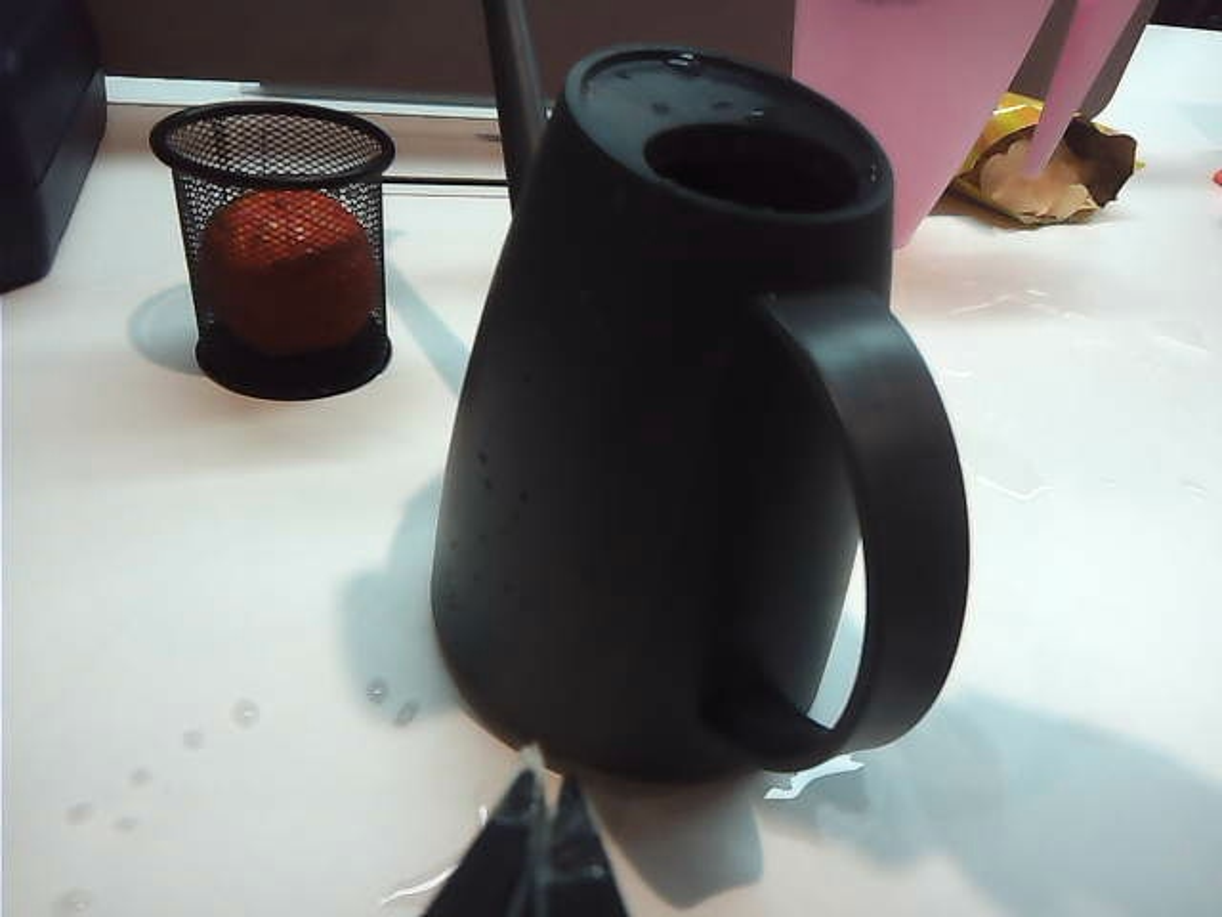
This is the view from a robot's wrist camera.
How far back from the lens is the orange ball?
a. 13.3 in
b. 28.1 in
c. 19.3 in
Answer:
a. 13.3 in
Measure how far the kettle seen at [650, 438] and the orange ball seen at [289, 249] are from each other.
a. 2.3 in
b. 5.5 in
c. 3.6 in
d. 8.4 in
Answer:
d. 8.4 in
How far into the scene is the kettle, counting from the camera?
a. 15.5 in
b. 7.7 in
Answer:
b. 7.7 in
